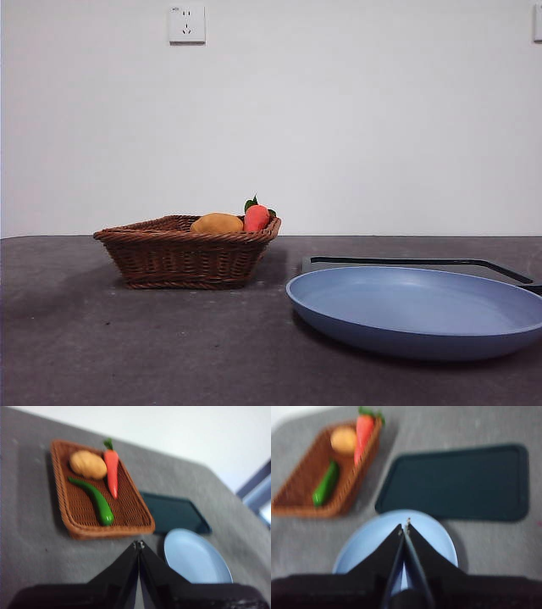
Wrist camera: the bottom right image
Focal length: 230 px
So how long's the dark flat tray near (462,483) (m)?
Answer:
0.272 meters
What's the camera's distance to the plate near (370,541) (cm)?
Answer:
41.5 centimeters
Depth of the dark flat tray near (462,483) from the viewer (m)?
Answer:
0.418 meters
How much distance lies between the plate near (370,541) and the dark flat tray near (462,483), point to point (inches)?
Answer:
7.7 inches
